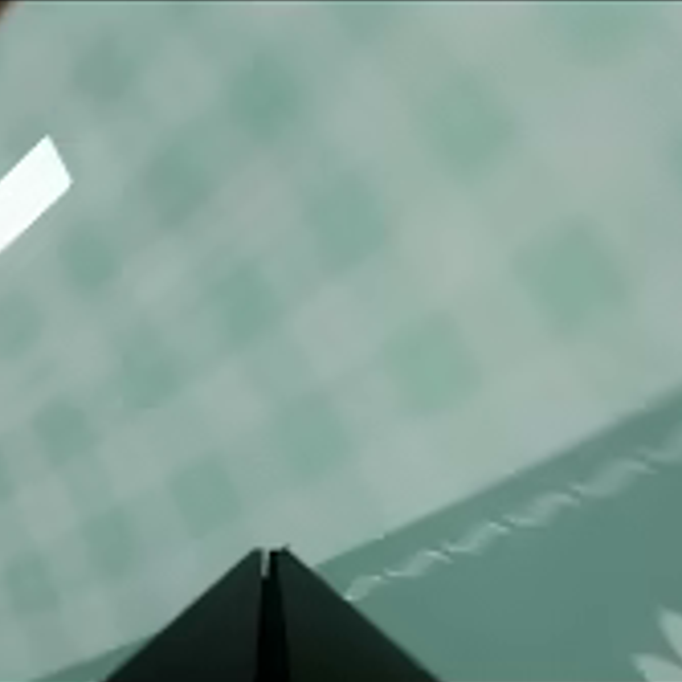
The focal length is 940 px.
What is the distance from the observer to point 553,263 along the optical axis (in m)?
0.434

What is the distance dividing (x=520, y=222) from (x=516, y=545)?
0.493 ft

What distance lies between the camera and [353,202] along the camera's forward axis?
1.573ft

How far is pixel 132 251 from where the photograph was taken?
540mm

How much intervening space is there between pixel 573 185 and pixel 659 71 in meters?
0.056

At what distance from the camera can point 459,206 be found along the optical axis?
17.90 inches

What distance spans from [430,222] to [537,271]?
57 mm

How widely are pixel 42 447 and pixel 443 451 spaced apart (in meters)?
0.265

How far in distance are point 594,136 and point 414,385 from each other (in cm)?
14.0

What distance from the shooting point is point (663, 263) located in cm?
41.0

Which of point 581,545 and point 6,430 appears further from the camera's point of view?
point 6,430

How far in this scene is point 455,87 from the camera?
44.8cm

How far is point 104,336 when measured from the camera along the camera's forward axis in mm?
553

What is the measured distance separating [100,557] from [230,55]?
0.303m

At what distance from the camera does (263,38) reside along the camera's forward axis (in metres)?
0.498

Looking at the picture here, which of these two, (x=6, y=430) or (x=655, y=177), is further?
(x=6, y=430)

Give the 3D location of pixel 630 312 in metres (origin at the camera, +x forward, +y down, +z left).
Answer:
(0.416, -0.012, -0.124)

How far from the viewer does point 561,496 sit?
43.5 cm

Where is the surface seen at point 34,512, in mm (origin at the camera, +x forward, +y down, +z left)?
(582, 110, 196)

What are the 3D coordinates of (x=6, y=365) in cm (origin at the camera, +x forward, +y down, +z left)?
(58.8, 1.5, 21.5)
